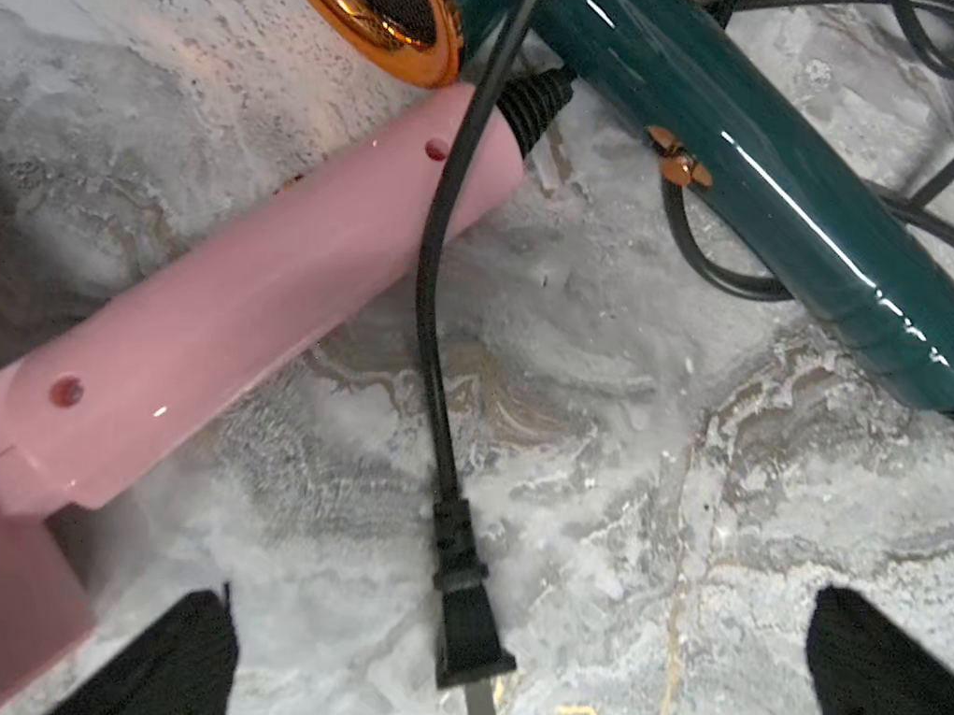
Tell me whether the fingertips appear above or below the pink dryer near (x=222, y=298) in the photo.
In the photo, the fingertips are below the pink dryer near (x=222, y=298).

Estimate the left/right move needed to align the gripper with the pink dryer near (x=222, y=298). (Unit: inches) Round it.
Best guess: 3 inches left.

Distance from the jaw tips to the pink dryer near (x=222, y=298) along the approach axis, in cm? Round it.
6 centimetres along the approach axis.

